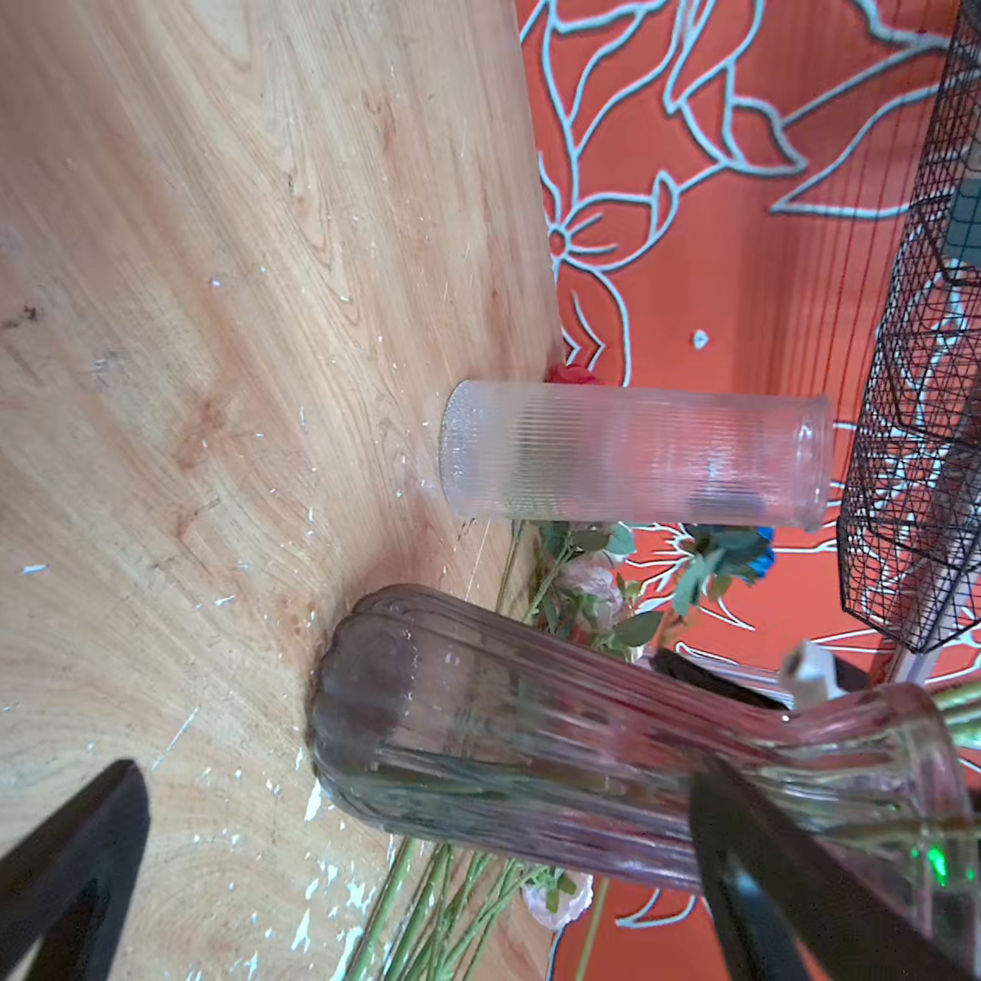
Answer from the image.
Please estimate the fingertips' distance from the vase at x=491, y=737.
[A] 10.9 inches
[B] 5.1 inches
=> [B] 5.1 inches
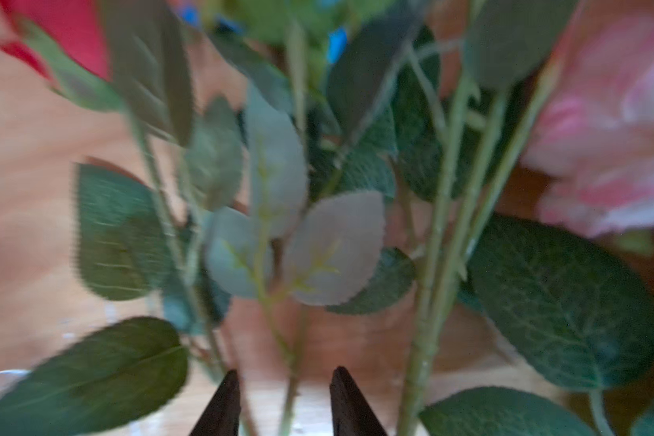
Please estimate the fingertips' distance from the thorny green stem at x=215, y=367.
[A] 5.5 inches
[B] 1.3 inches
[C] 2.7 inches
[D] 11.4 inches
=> [B] 1.3 inches
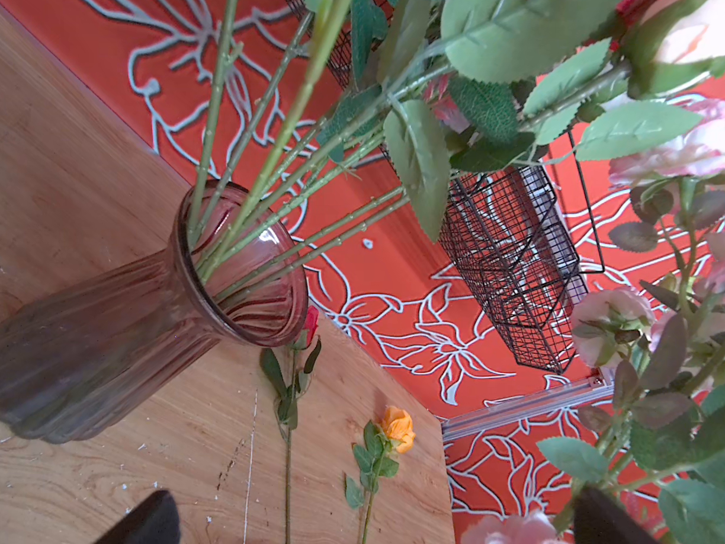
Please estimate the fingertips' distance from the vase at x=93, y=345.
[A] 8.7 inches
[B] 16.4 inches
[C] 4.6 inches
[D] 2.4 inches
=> [A] 8.7 inches
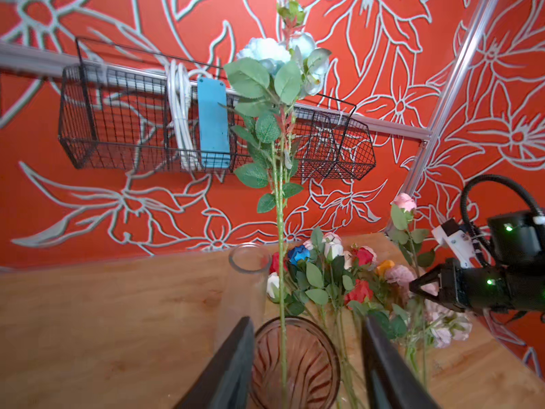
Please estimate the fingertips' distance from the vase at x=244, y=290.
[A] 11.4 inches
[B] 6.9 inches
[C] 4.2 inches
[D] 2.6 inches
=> [A] 11.4 inches
